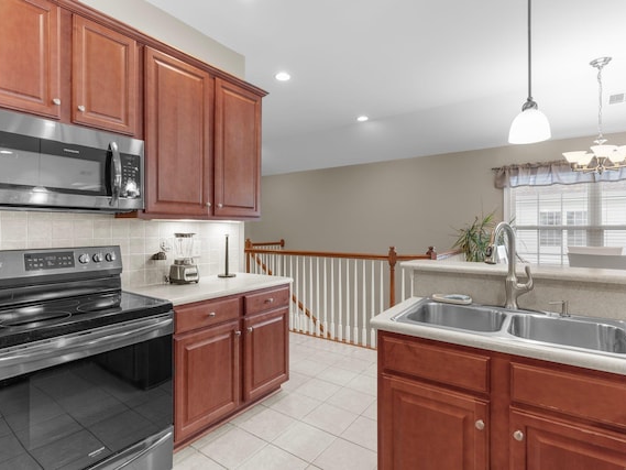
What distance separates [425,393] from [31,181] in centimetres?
205

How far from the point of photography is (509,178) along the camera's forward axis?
16.8ft

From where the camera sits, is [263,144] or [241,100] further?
[263,144]

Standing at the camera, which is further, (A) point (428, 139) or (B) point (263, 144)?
(B) point (263, 144)

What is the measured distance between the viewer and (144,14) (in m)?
2.43

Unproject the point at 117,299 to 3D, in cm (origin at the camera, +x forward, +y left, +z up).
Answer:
(193, 109, -36)

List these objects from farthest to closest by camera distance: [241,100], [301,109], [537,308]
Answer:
[301,109] → [241,100] → [537,308]

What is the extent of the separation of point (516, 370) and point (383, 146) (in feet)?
15.5

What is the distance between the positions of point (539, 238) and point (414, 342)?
15.1 ft

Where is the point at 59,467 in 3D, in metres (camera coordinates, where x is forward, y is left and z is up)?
(1.47, 1.08, -0.99)

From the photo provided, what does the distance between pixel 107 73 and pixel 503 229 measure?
2.33 m

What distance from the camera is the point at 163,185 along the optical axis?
86.7 inches

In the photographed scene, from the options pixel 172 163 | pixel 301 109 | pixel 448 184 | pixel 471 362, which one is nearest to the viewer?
pixel 471 362

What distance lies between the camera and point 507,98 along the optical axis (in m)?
4.09

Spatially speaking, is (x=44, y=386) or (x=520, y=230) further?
(x=520, y=230)

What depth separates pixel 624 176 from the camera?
444cm

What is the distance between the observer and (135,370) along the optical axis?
175 centimetres

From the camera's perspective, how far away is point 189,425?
6.74 feet

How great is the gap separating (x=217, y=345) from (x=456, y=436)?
4.71 ft

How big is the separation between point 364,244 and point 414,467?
194 inches

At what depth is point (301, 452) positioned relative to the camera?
2105 mm

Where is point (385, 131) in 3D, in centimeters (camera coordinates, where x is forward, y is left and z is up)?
(519, -107, 153)

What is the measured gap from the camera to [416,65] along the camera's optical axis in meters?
3.34
